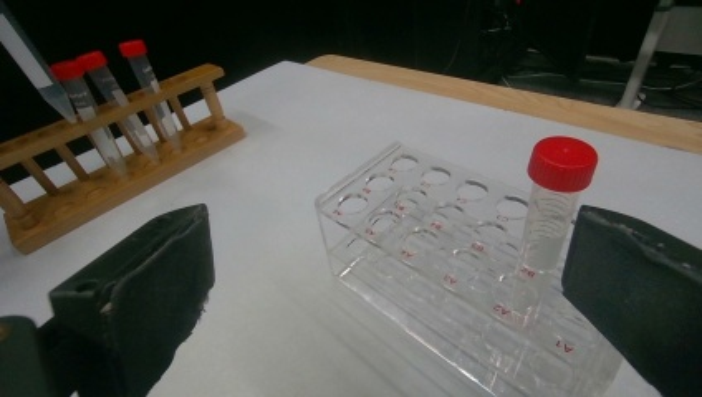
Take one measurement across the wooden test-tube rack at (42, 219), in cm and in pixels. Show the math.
Actual size ≈ 8.8 cm
Edge pixels: (99, 110), (133, 196)
Size in the image = √((133 − 99)² + (196 − 110)²) = 92 px
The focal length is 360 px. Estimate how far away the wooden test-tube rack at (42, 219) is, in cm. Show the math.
Distance from the camera = focal length × actual size / size in the image = 360 × 8.8 / 92 = 34.4 cm
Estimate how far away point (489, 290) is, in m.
0.15
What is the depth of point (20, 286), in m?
0.29
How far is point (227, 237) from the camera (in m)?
0.30
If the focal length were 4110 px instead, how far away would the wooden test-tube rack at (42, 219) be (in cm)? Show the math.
Distance from the camera = focal length × actual size / size in the image = 4110 × 8.8 / 92 = 393.1 cm
